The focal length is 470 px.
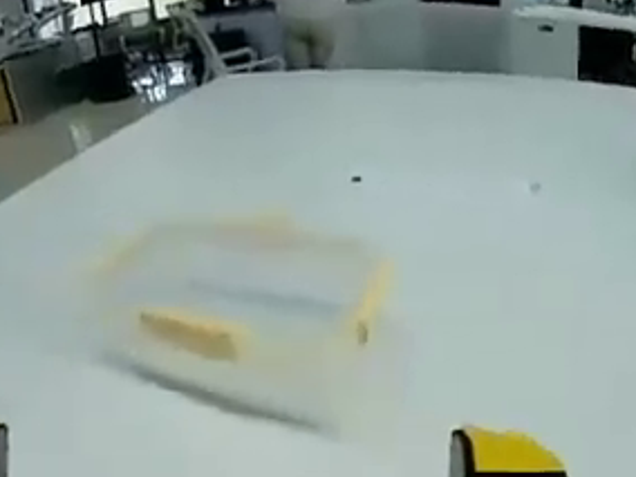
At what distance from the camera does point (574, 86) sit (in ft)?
2.872

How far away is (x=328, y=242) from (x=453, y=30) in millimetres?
774

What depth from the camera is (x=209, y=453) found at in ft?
0.799

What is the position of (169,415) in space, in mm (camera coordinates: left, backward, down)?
(87, -266, 111)

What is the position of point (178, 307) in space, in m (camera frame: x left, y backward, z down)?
(0.109, -0.357, 0.056)

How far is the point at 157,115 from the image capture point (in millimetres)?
864

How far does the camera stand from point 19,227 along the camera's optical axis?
1.647 feet

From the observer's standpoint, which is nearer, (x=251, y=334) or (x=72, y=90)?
(x=251, y=334)

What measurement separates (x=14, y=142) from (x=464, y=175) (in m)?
3.836

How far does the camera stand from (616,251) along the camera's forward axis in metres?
0.376

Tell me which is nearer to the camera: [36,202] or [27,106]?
[36,202]

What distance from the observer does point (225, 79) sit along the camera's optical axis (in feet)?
3.607

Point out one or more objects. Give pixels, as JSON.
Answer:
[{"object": "yellow latch", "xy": [189, 332]}]

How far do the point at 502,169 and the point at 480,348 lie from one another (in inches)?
12.02

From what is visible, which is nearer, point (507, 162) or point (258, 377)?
point (258, 377)

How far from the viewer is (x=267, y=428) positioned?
259mm

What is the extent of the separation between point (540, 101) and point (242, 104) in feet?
1.866

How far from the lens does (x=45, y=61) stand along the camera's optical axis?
399.6cm
